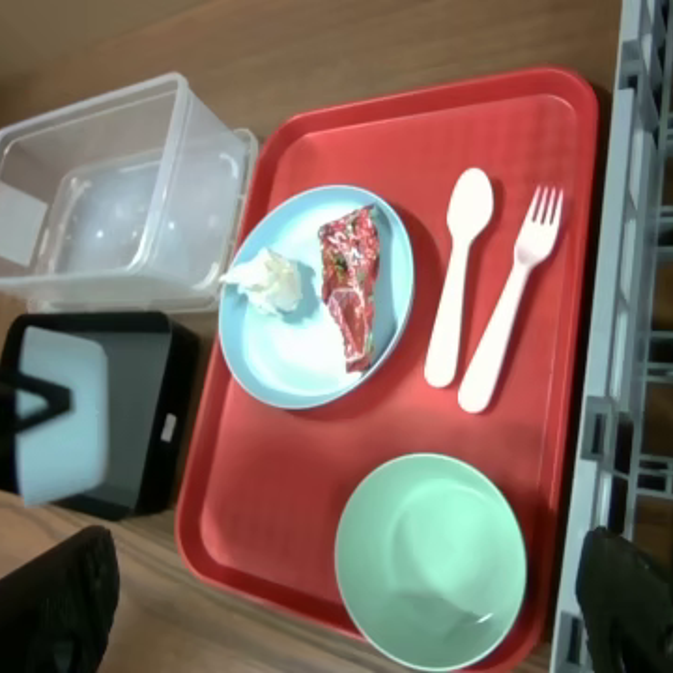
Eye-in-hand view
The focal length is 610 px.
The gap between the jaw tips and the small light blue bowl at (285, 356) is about 404 millimetres.
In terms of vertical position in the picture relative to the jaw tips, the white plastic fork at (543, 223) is further up.
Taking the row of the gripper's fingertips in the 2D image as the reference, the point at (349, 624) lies below it.
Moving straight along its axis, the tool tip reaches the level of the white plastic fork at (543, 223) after 330 millimetres.
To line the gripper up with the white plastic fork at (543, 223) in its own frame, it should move 129 millimetres to the right and 29 millimetres down.
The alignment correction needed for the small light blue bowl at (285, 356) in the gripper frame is 53 millimetres to the left and 150 millimetres down.
